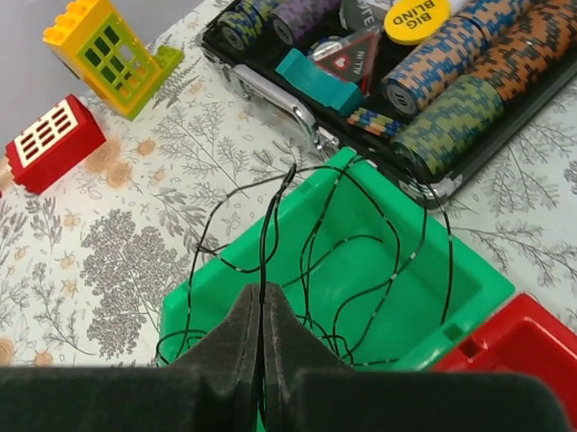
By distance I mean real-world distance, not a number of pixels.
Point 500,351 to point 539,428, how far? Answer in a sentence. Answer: A straight line from point 500,351 to point 539,428 would be 18.6 cm long.
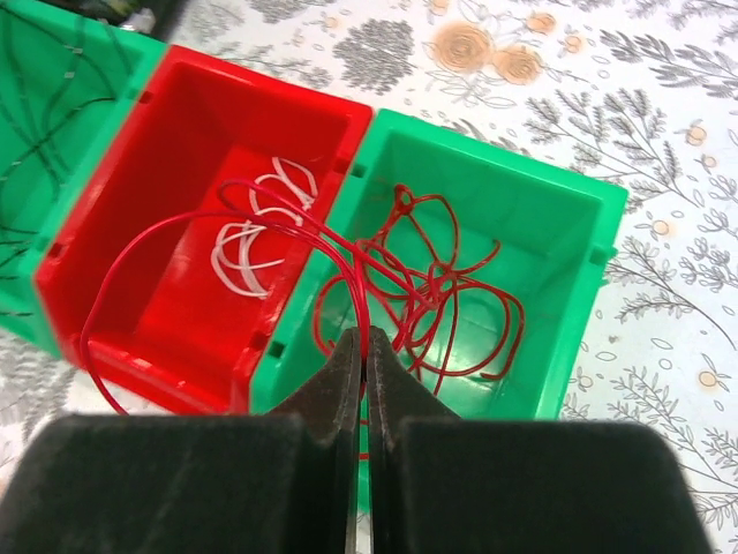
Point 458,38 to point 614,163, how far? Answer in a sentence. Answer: A straight line from point 458,38 to point 614,163 would be 13.7 cm long.
